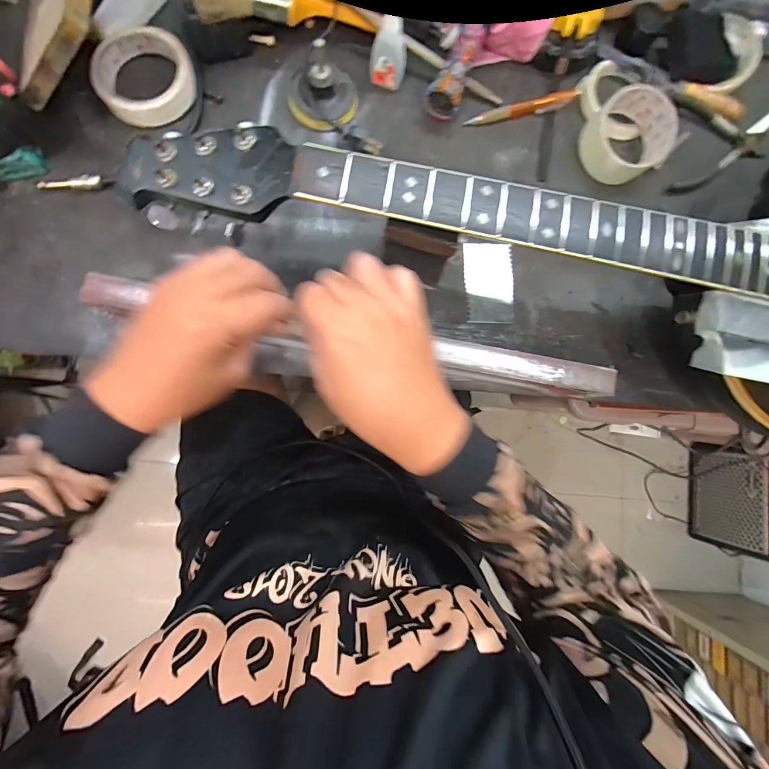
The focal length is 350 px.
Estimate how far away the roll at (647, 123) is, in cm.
38.4
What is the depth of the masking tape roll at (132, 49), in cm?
35.7
